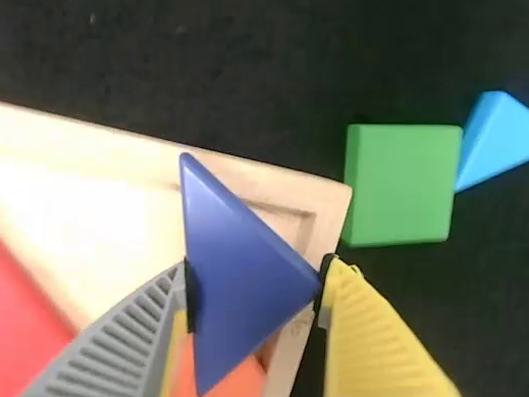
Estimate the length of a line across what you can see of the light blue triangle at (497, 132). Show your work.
True size ≈ 2.6 cm
Opposite edges: (481, 96), (513, 168)
Size in pixels = sqrt((513 - 481)^2 + (168 - 96)^2) = 79 px
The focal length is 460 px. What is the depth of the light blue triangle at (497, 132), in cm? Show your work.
Distance = focal length * true size / size in pixels = 460 * 2.6 / 79 = 15.1 cm
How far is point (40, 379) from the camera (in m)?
0.085
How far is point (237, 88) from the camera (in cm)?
12.9
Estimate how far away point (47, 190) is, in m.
0.119
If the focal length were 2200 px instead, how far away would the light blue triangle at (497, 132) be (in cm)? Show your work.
Distance = focal length * true size / size in pixels = 2200 * 2.6 / 79 = 72.4 cm
